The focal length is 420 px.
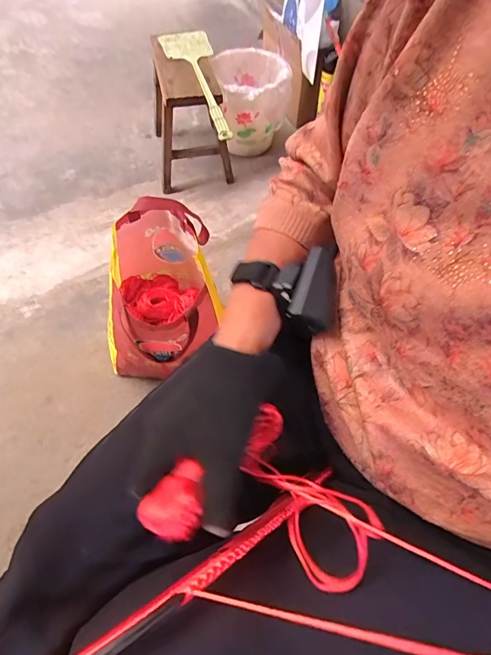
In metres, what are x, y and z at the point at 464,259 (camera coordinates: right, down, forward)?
(0.115, -0.036, 0.218)

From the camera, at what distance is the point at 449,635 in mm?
303

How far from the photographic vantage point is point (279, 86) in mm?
1067

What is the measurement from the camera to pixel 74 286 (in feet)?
3.328

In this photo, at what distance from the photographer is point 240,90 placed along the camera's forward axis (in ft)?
3.337

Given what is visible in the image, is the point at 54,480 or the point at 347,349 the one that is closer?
the point at 347,349

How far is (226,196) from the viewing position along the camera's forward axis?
1.167 m

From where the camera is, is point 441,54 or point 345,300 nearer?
point 441,54

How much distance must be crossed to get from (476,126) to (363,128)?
6.8 centimetres

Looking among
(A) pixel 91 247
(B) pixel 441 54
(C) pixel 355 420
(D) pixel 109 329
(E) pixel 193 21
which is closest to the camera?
(B) pixel 441 54

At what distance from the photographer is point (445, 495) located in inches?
11.19

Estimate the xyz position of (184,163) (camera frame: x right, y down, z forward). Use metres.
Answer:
(-0.169, -0.455, 1.149)

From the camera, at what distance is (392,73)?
23.1cm

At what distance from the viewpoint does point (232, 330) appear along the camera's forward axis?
0.327 m

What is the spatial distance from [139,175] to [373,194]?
111.0cm

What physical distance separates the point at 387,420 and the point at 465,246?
125 millimetres

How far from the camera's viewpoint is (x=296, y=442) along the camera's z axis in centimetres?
39.5

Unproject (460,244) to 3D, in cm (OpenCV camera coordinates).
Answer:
(11.4, -4.4, 22.0)

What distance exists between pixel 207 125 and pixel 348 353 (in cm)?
122.1

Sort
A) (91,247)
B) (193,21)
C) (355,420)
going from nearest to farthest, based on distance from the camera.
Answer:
(355,420) → (91,247) → (193,21)

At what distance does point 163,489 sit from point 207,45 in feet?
3.595

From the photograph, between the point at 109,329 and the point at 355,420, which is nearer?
the point at 355,420

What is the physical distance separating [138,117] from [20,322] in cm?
76.3
